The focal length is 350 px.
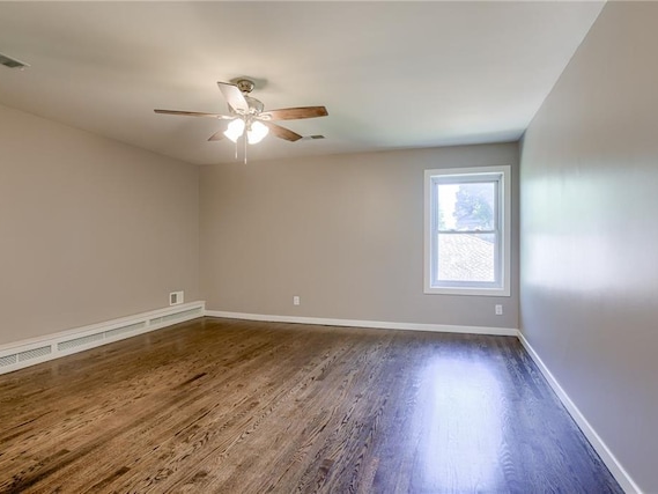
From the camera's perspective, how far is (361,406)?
8.47 feet

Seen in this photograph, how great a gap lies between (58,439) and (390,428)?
6.77 feet

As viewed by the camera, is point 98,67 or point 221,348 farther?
point 221,348

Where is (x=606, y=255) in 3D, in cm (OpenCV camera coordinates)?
(148, 4, 183)

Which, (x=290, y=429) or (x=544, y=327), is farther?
(x=544, y=327)

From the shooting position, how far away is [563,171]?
252cm

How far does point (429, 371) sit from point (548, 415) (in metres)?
1.03

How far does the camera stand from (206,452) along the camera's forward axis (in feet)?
6.71

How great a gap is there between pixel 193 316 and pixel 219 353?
2024 mm

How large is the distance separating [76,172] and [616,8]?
4.82 m

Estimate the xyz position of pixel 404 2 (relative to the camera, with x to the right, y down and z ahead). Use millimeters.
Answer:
(397, -1281, 1835)

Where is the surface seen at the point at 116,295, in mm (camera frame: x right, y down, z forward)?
(-2651, 607, 4470)

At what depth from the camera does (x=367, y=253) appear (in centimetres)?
495

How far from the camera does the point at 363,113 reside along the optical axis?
135 inches

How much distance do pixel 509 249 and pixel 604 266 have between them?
104 inches

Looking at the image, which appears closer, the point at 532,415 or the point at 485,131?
the point at 532,415

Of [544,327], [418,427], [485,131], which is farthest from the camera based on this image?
[485,131]

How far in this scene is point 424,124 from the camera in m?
3.72

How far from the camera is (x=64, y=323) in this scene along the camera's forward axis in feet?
12.7

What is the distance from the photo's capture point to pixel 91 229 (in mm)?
4176

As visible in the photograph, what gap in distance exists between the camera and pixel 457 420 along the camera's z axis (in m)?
2.36

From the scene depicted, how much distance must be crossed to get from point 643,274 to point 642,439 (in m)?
0.72

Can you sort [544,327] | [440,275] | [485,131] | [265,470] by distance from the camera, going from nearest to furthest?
1. [265,470]
2. [544,327]
3. [485,131]
4. [440,275]
